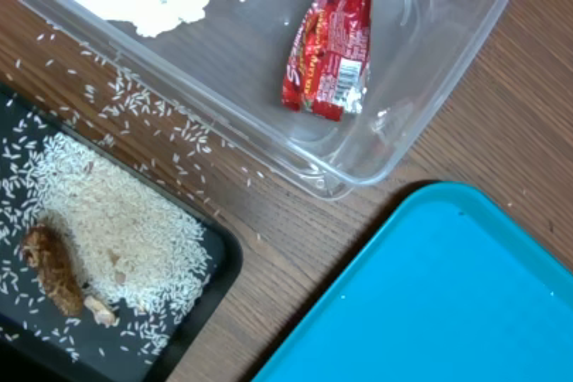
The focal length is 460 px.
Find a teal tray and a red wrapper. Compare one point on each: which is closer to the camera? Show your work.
Teal tray: at (454, 319), depth ~ 38.6 cm
Red wrapper: at (328, 57), depth ~ 32.1 cm
Comparison: 32.1 < 38.6
Closer to the camera: red wrapper
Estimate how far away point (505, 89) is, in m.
0.361
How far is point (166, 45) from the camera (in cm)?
34.0
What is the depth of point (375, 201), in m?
0.368
